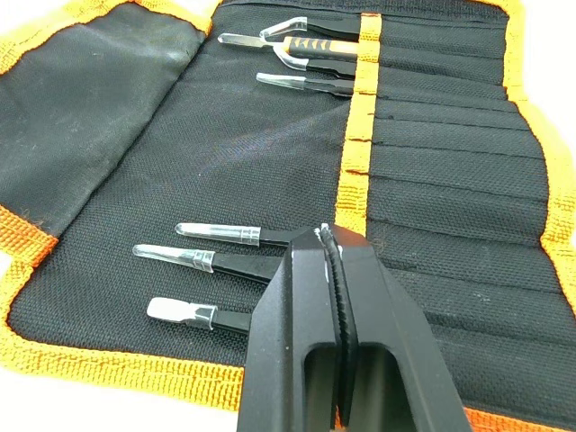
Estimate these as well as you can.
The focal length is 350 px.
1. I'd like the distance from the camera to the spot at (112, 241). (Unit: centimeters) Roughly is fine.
12 centimeters
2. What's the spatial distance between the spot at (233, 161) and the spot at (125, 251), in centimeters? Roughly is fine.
5 centimeters
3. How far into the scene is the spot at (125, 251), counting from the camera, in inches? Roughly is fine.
5 inches
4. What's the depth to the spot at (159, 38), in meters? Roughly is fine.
0.19 meters
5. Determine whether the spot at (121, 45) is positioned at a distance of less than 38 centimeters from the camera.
yes
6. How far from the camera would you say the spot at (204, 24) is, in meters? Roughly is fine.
0.19 meters
